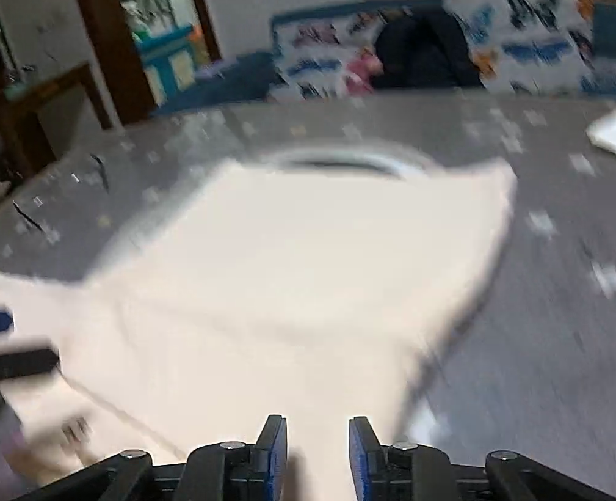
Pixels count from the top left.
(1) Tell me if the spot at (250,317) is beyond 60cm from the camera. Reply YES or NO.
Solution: NO
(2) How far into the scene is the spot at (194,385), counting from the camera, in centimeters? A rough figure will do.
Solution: 22cm
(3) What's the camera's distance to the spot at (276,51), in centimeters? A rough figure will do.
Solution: 187cm
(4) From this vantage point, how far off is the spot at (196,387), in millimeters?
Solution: 221mm
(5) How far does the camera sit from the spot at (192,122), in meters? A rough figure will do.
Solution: 0.69m
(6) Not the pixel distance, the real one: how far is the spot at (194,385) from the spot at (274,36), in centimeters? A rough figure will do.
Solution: 197cm
